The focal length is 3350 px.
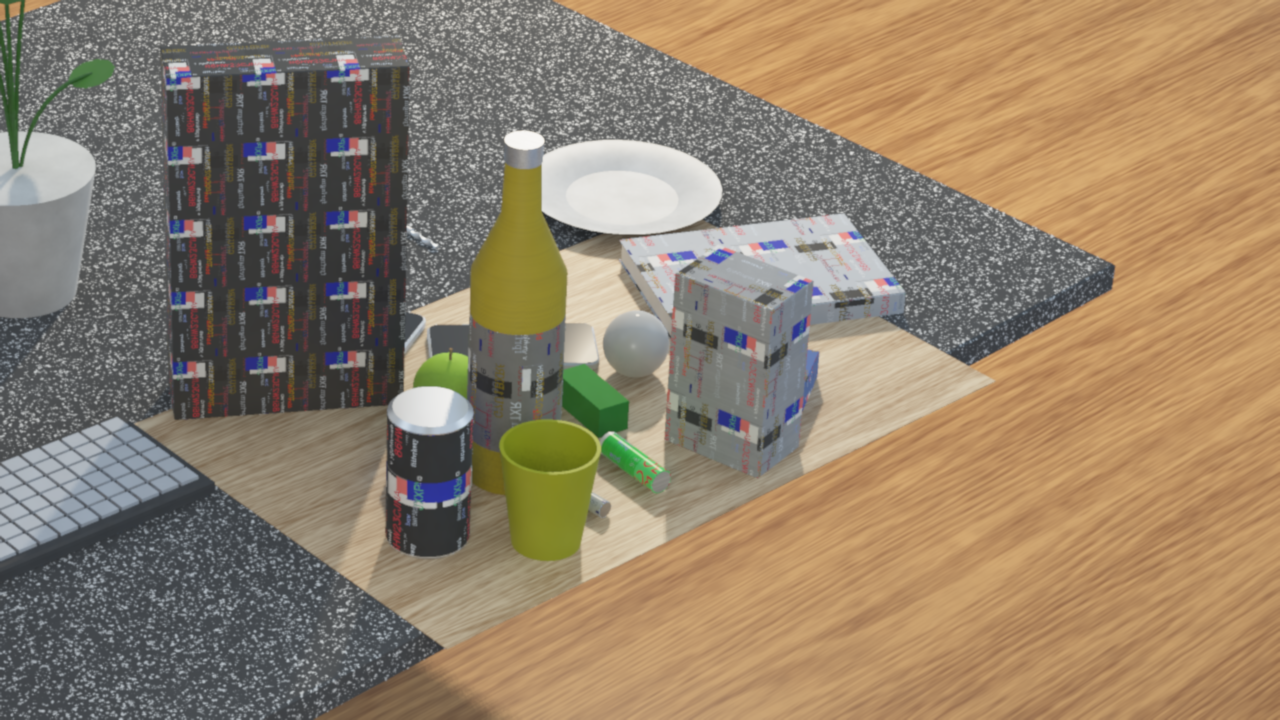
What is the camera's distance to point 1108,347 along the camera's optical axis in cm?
412.9

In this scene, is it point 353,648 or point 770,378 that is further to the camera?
point 770,378

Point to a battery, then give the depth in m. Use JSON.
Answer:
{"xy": [635, 462], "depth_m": 2.706}

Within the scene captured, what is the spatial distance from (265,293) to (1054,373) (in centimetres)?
157.8

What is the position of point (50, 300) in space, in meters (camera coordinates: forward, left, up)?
(2.887, 0.508, 0.051)

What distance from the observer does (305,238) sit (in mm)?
2695

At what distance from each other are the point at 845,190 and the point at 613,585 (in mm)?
660

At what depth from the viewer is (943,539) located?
12.293 feet

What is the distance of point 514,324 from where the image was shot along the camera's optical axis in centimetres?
260.5

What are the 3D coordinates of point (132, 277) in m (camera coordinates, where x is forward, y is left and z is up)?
(2.956, 0.447, 0.073)

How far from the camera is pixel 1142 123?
4660 millimetres

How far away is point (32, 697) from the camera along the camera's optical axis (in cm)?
243.0

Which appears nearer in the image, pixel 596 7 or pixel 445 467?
pixel 445 467

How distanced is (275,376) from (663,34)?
215.1 cm

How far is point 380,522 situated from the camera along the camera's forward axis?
2.646 meters

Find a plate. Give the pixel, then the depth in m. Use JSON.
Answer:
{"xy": [627, 187], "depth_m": 3.137}

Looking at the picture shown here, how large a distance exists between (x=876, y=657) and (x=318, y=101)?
3.823ft

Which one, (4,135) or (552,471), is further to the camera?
(4,135)

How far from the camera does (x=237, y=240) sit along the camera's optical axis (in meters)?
2.683
